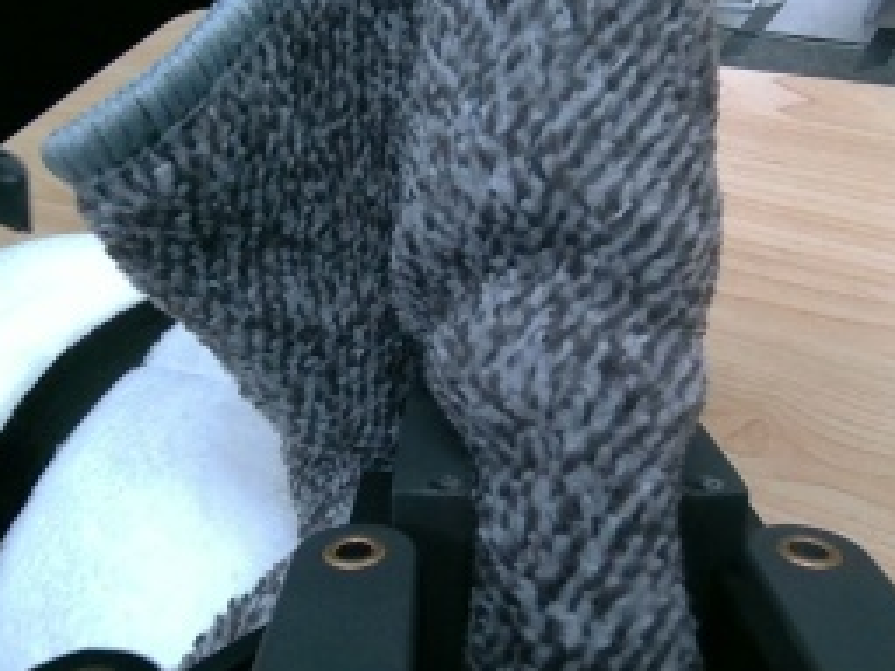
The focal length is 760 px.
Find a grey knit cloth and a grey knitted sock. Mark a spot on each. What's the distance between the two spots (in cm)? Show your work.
Grey knit cloth: pixel (421, 235), depth: about 7.7 cm
Grey knitted sock: pixel (561, 218), depth: about 7.3 cm
Offset in the image plane: about 1.4 cm
Depth offset = 7.7 - 7.3 = 0.4 cm
Distance = sqrt(offset in the image plane^2 + depth offset^2) = sqrt(1.4^2 + 0.4^2) = 1.5 cm
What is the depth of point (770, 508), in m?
0.22
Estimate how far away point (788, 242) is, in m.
0.28
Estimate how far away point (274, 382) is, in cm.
9.5
